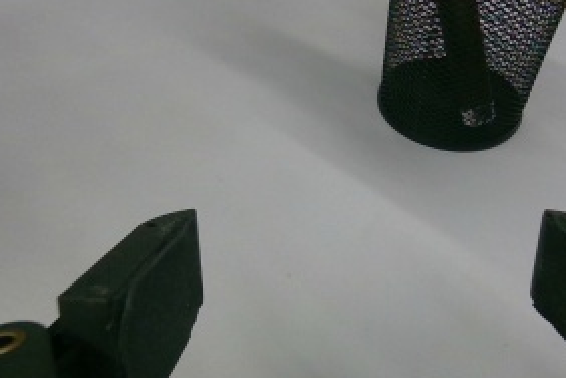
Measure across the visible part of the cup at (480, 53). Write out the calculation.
True size ≈ 7.6 cm
Edges: (386, 43), (542, 61)
Apparent size = √((542 - 386)² + (61 - 43)²) = 157 px
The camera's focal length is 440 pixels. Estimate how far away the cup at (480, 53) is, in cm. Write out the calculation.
Distance = focal length · true size / apparent size = 440 · 7.6 / 157 = 21.3 cm
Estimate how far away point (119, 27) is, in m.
0.318
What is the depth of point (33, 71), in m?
0.281
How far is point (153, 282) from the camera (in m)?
0.072
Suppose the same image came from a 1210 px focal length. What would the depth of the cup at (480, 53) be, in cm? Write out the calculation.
Distance = focal length · true size / apparent size = 1210 · 7.6 / 157 = 58.6 cm
